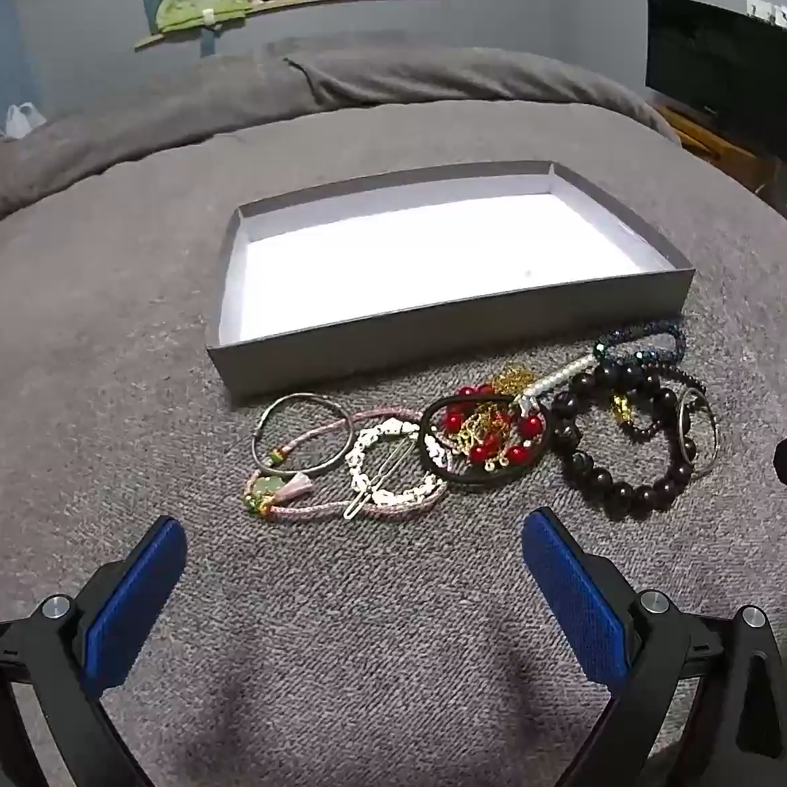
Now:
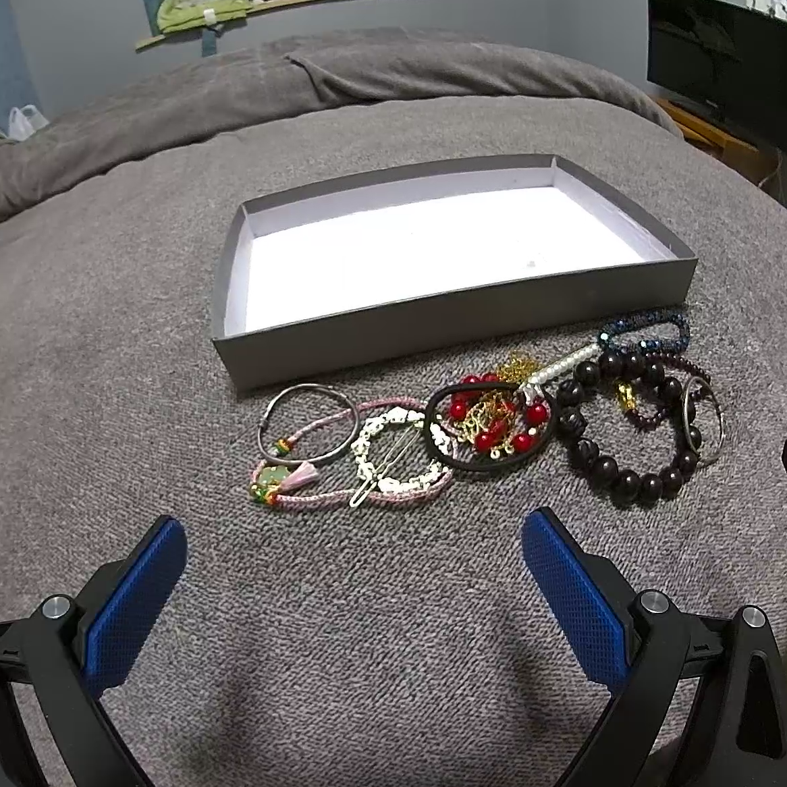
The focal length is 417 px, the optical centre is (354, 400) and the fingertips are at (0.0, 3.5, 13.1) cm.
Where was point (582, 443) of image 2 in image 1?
[577, 456]
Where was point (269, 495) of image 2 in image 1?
[263, 505]
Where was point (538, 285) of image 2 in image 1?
[535, 295]
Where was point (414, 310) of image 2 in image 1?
[409, 320]
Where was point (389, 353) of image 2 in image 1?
[384, 363]
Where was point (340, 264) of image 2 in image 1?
[339, 275]
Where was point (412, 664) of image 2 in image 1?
[406, 674]
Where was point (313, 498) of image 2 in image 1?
[307, 509]
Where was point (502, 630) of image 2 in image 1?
[495, 641]
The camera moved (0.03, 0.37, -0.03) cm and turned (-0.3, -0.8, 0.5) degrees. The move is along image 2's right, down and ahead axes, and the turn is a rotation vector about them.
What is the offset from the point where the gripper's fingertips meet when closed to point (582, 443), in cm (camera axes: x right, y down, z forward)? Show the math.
Match in image 1: (577, 456)
Lens distortion: too large to triangulate
Depth ~ 16.8 cm
Right of the camera ~ 10.4 cm
Down from the camera ~ 2.0 cm
From the fingertips = (right, down, depth) - fingertips = (10.4, 2.0, 16.8) - (0.0, 3.5, 13.1) = (10.4, -1.5, 3.7) cm
Between the fingers? no
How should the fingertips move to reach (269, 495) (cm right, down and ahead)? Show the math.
Match in image 1: (263, 505)
Lens distortion: small
Without the rotation = (263, 505) rotated by (0.3, 0.8, -0.5) degrees = (270, 503)
Disparity in y = 503 - 495 = 8 px, too small to triangulate
Depth ~ 16.4 cm
Right of the camera = (x - centre x) * depth / focal length = (269 - 354) * 16.4 / 417 = -3.3 cm
Down from the camera = (y - centre y) * depth / focal length = (495 - 400) * 16.4 / 417 = 3.7 cm
From the fingertips = (right, down, depth) - fingertips = (-3.3, 3.7, 16.4) - (0.0, 3.5, 13.1) = (-3.3, 0.2, 3.3) cm
Between the fingers? no
